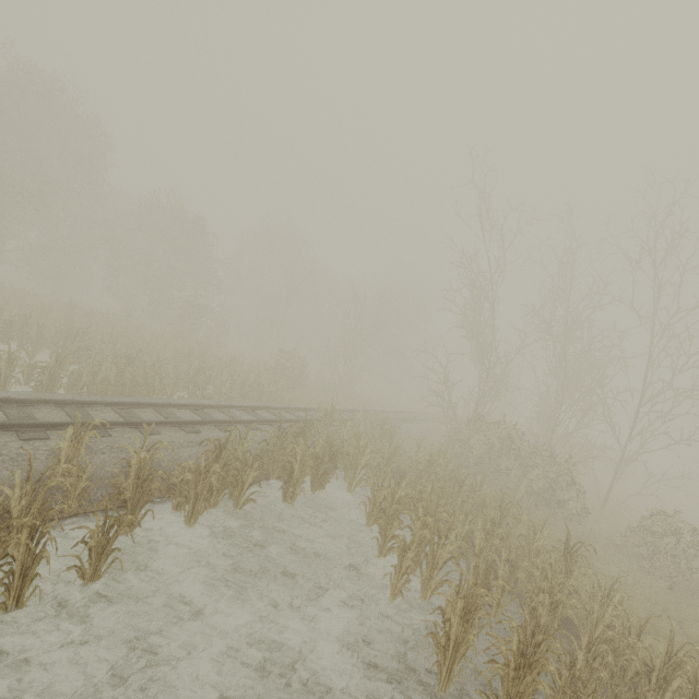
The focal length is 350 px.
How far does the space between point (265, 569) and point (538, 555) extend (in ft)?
21.3

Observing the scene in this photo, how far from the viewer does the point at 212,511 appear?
26.7 ft

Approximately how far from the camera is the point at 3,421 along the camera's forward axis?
720 centimetres

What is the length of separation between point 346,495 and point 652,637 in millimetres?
7540

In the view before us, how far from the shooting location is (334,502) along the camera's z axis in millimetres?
10547

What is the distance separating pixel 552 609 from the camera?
6.38 m

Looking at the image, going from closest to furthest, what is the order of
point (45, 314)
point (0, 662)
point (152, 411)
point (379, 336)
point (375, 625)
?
point (0, 662), point (375, 625), point (152, 411), point (45, 314), point (379, 336)

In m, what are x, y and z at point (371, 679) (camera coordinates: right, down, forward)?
(0.34, 4.98, 5.27)

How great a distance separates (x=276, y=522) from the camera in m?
8.64

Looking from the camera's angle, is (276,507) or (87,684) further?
(276,507)

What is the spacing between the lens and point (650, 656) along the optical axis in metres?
5.24

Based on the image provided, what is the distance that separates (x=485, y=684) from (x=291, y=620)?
11.0 ft

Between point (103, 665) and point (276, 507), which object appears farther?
point (276, 507)

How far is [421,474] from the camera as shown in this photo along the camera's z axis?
470 inches

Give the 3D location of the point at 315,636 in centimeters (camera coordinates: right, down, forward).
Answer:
(-57, 471, 575)

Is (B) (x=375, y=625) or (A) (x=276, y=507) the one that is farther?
(A) (x=276, y=507)

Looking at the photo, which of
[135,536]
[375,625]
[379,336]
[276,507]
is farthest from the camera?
[379,336]

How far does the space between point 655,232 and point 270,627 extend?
22.8 metres

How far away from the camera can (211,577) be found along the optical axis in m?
6.35

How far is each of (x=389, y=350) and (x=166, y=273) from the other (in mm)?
24295

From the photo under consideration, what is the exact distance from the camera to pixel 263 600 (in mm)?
6180

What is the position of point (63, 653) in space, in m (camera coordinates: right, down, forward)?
(-3.63, 3.86, 4.44)

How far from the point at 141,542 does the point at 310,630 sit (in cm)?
360
